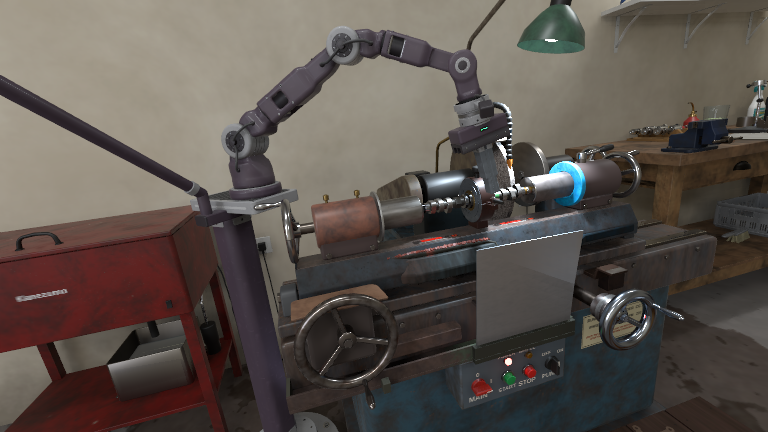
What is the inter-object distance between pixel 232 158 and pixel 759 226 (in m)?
2.896

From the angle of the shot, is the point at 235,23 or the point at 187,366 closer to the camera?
the point at 187,366

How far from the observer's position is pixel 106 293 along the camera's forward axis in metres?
1.037

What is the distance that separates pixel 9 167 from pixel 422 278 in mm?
1666

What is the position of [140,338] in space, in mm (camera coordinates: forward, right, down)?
(1445, -1057, 532)

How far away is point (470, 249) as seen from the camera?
77.3cm

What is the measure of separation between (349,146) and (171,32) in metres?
0.838

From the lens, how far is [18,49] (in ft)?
3.999

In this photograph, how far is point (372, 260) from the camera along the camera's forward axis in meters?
0.730

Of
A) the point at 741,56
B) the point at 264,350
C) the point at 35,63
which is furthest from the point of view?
the point at 741,56

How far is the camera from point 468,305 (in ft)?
2.647

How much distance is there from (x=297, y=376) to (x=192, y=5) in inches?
57.10

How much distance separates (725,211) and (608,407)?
6.301ft

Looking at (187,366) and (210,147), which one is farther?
(210,147)

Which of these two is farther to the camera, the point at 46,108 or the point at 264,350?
the point at 264,350

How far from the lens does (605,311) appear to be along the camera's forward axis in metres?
0.705

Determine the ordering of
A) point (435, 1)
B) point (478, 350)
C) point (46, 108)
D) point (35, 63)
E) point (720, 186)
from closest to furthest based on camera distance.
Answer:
point (46, 108) → point (478, 350) → point (35, 63) → point (435, 1) → point (720, 186)

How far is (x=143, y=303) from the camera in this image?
3.518ft

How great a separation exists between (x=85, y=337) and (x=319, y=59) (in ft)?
5.558

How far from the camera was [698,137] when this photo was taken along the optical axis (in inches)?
54.87

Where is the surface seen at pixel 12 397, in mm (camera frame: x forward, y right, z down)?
(1478, -1650, 806)

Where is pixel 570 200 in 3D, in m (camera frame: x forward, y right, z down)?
(0.885, 0.496, -0.041)

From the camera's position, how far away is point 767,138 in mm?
1523
